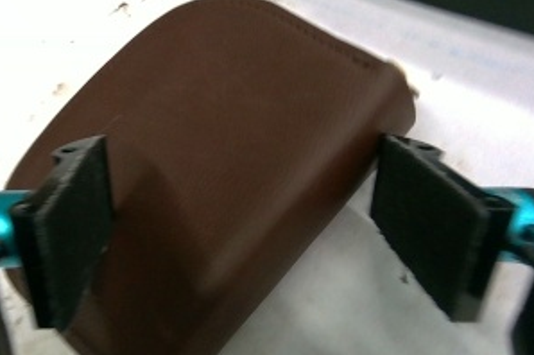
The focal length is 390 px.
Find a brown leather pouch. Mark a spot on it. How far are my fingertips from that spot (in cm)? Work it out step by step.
Where the fingertips would meet: pixel (241, 205), depth ≈ 11.2 cm
Brown leather pouch: pixel (241, 106), depth ≈ 9.9 cm
Ahead = object depth - fingertip depth = 9.9 - 11.2 = -1.3 cm
Right of the fingertips ≈ -0.1 cm
Down from the fingertips ≈ -2.6 cm
Straight-line distance = √(ahead² + right² + down²) = √((-1.3)² + (-0.1)² + (-2.6)²) = 2.9 cm
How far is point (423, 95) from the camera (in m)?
0.12
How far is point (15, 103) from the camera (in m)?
0.18
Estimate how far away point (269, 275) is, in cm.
8.8
